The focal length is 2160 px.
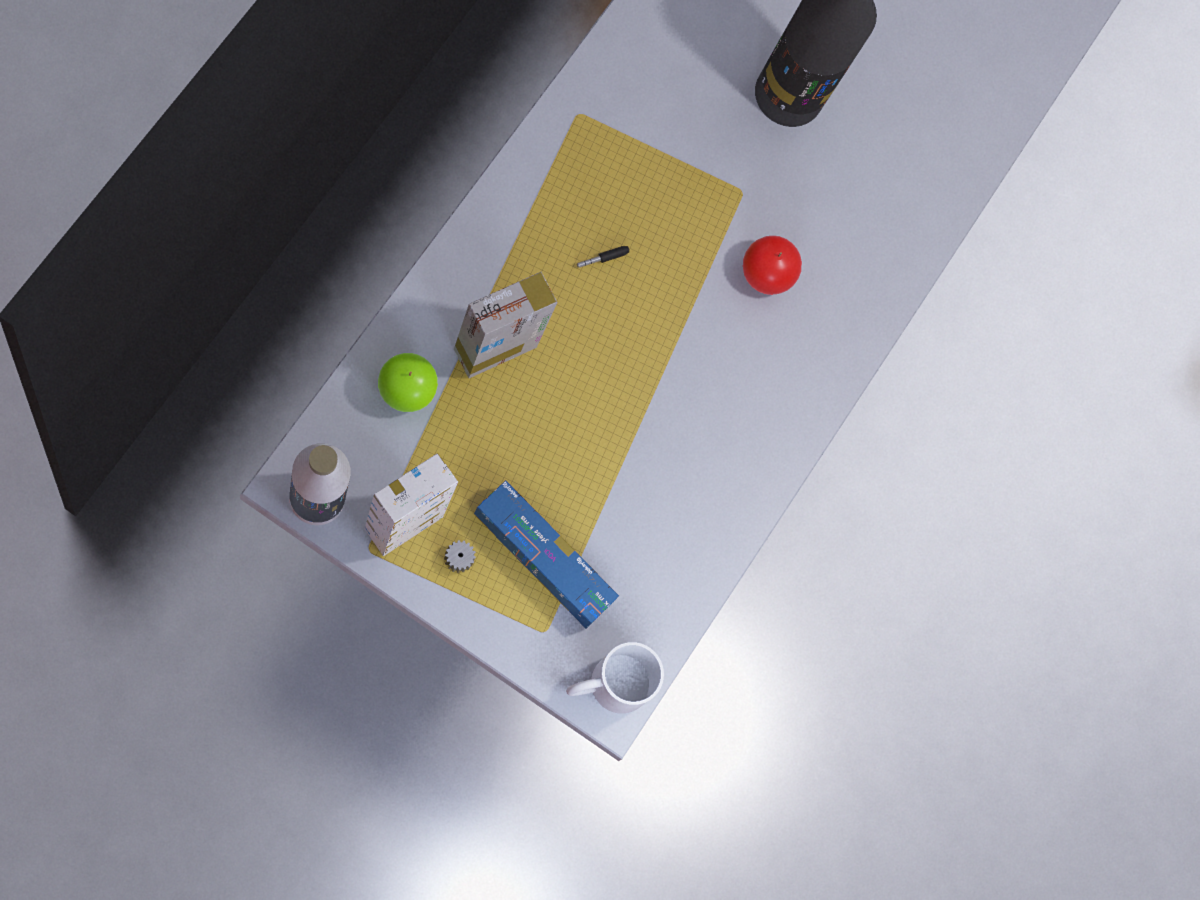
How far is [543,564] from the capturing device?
7.995 ft

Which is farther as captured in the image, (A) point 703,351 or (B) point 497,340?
(A) point 703,351

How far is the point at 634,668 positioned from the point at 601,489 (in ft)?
0.70

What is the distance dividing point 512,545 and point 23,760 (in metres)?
1.09

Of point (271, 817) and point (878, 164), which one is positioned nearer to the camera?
point (878, 164)

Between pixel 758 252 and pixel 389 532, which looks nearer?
pixel 389 532

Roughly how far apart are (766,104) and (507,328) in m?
0.50

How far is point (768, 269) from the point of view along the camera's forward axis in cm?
254.8

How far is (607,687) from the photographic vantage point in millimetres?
2377

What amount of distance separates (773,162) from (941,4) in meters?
0.32

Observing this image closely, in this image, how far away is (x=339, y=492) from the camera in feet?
7.63

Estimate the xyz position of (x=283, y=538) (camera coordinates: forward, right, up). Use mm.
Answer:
(3304, -485, -136)

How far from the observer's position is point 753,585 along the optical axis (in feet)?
11.18

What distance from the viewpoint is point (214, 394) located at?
10.965 feet

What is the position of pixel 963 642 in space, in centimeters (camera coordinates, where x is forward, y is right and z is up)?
(344.0, 58.0, -30.7)

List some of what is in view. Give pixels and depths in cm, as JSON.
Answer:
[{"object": "plug", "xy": [606, 256], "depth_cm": 257.1}, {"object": "bottle", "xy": [319, 484], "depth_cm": 230.3}]

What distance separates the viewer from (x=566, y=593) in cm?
243.3

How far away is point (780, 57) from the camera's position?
254.8 cm
